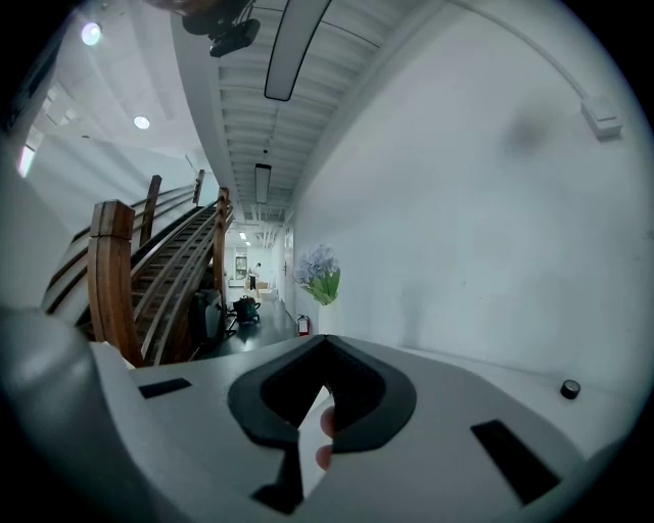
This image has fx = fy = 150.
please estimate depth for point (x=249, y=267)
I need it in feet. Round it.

12 ft

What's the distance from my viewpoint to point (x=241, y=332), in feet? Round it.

7 ft

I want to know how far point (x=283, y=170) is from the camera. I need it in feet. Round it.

7 ft

